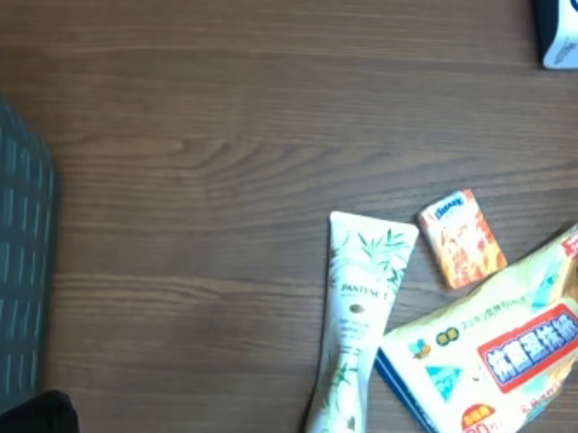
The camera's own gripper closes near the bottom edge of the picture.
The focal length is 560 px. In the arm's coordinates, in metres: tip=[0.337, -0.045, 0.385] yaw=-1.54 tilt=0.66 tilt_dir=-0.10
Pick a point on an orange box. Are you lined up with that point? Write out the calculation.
Orange box: at (454, 224)
Spot straight below the gripper: (310, 353)
Offset right in the picture ≈ 0.118 m
Offset up in the picture ≈ 0.110 m
Picture right, in the arm's axes = (cos(yaw), sin(yaw)) = (cos(-1.54), sin(-1.54)) = (0.031, -1.000)
Picture up, in the arm's axes = (-sin(yaw), cos(yaw)) = (1.000, 0.031)
Move = offset right * picture right + offset up * picture up = 0.118 * (0.031, -1.000) + 0.110 * (1.000, 0.031) = (0.114, -0.115) m
New position = tip + move = (0.337, -0.045) + (0.114, -0.115) = (0.451, -0.160) m
Distance to move = sqrt(0.114^2 + (-0.115)^2) = 0.162 m
Lined up (within 0.02 m)? 0.162 >= 0.02, so no
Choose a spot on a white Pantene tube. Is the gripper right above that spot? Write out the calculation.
White Pantene tube: at (369, 241)
Spot straight below the gripper: (310, 353)
Offset right in the picture ≈ 0.047 m
Offset up in the picture ≈ 0.095 m
Picture right, in the arm's axes = (cos(yaw), sin(yaw)) = (cos(-1.54), sin(-1.54)) = (0.031, -1.000)
Picture up, in the arm's axes = (-sin(yaw), cos(yaw)) = (1.000, 0.031)
Move = offset right * picture right + offset up * picture up = 0.047 * (0.031, -1.000) + 0.095 * (1.000, 0.031) = (0.096, -0.044) m
New position = tip + move = (0.337, -0.045) + (0.096, -0.044) = (0.433, -0.089) m
Distance to move = sqrt(0.096^2 + (-0.044)^2) = 0.106 m
Lined up (within 0.02 m)? 0.106 >= 0.02, so no
